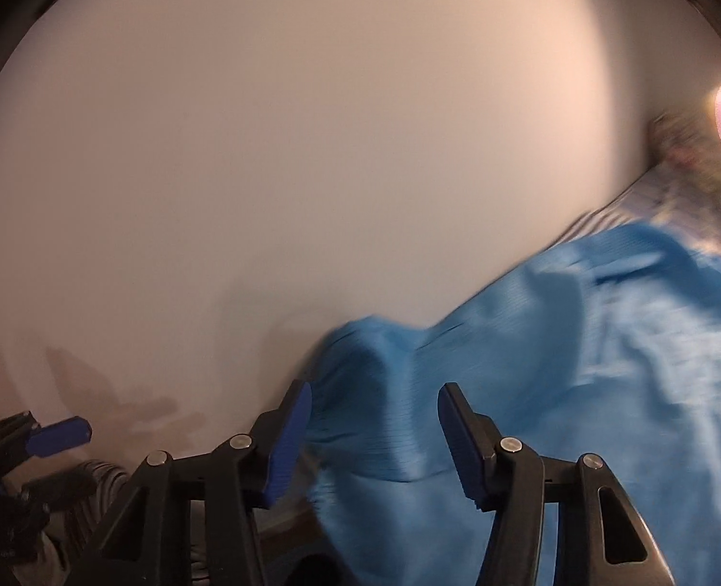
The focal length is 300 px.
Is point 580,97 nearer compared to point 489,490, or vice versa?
point 489,490

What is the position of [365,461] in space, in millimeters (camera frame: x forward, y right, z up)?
(243, 4, -154)

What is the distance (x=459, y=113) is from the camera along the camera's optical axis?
0.282m

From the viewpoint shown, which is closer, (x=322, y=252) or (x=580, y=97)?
(x=322, y=252)

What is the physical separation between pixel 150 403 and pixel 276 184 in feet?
0.837

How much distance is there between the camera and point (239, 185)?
0.217m

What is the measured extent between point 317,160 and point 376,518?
315 mm

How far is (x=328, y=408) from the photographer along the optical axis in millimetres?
292

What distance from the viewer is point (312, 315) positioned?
0.299 meters

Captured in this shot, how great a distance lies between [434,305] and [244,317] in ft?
0.767

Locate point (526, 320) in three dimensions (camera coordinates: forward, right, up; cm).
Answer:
(32.9, 20.5, -3.3)

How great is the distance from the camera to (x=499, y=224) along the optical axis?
381 millimetres

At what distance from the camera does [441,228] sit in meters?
0.334

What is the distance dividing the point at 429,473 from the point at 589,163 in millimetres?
662

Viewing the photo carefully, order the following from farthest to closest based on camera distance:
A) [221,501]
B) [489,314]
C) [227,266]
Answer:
[489,314]
[227,266]
[221,501]

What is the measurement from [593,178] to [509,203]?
35.7 centimetres

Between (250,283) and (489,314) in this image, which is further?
(489,314)

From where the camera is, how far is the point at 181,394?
257mm

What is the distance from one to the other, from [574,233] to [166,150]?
0.624 metres

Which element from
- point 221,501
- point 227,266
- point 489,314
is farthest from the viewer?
point 489,314

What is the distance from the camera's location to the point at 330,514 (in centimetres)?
21.2

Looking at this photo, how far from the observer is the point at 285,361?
30.4cm

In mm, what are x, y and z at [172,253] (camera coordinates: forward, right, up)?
(209, -154, 34)
